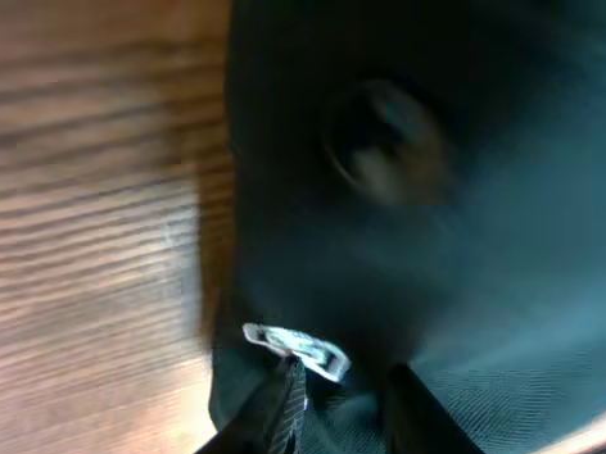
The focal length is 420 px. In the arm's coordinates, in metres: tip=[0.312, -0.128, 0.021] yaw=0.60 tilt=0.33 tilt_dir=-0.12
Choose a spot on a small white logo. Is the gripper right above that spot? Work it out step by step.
Small white logo: pixel (297, 349)
Spot straight below the gripper: (326, 318)
Error right in the picture ≈ -0.008 m
Error up in the picture ≈ -0.007 m
Picture right, in the arm's axes = (cos(yaw), sin(yaw)) = (cos(0.60), sin(0.60)) = (0.825, 0.565)
Picture up, in the arm's axes = (-sin(yaw), cos(yaw)) = (-0.565, 0.825)
Move = error right × picture right + error up × picture up = -0.008 × (0.825, 0.565) + (-0.007) × (-0.565, 0.825) = (-0.003, -0.010) m
Goal = tip + move = (0.312, -0.128) + (-0.003, -0.010) = (0.309, -0.138) m
Length of the move = √((-0.003)² + (-0.010)²) = 0.010 m
Lined up (within 0.02 m)? 0.010 < 0.02, so yes
